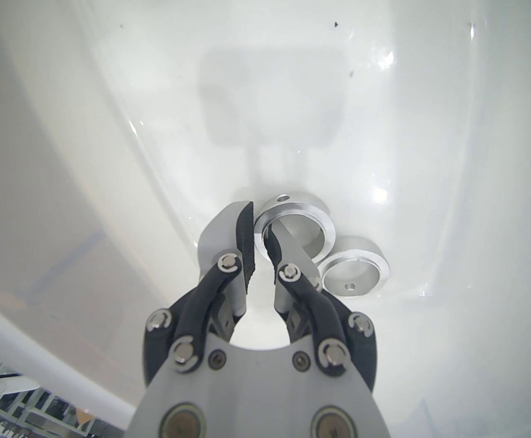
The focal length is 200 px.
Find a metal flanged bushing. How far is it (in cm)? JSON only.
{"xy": [316, 233], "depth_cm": 12.5}
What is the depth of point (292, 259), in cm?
9.6
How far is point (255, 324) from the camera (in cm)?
19.6
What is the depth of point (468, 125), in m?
0.089
